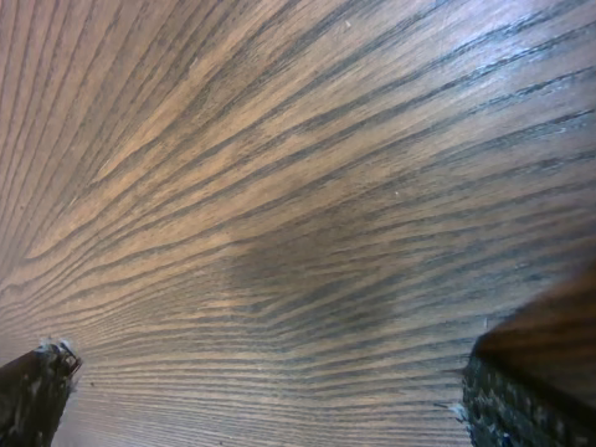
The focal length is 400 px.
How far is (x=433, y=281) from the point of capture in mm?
97

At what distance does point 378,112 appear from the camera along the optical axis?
0.291 ft

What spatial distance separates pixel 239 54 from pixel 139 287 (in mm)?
122

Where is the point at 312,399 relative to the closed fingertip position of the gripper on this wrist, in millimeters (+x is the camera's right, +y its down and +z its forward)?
(11, 26, 45)

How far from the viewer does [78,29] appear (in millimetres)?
136

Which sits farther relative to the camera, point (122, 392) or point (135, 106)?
point (122, 392)

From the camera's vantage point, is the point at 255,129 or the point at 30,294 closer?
the point at 255,129

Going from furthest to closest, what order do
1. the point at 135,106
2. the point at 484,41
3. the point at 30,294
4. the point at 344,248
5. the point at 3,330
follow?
the point at 3,330, the point at 30,294, the point at 135,106, the point at 344,248, the point at 484,41

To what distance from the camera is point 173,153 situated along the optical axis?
0.132 m

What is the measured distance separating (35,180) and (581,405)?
0.777 ft

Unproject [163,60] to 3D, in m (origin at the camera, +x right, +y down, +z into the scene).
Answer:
(-0.041, -0.049, 0.119)

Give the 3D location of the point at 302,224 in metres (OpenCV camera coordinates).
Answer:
(0.001, 0.000, 0.113)

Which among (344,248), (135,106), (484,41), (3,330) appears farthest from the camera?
(3,330)

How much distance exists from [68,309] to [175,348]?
0.362 ft

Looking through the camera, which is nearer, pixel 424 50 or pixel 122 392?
pixel 424 50

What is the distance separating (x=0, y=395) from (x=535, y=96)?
0.351ft

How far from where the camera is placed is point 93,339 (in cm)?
24.2

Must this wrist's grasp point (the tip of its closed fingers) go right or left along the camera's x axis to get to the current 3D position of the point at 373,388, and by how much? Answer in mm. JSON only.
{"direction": "right", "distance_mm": 28}

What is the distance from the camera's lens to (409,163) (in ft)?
0.292

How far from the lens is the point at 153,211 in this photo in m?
0.152

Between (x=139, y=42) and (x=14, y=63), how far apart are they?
9.4 cm

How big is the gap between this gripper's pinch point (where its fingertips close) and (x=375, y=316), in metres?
0.032

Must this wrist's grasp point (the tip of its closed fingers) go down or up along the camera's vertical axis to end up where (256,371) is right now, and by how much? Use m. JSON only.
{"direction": "down", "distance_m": 0.022}

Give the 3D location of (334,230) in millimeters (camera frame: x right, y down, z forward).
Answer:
(9, 2, 107)

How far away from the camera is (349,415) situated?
132mm

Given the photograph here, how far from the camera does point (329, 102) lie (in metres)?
0.094

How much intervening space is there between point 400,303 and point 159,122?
93 millimetres
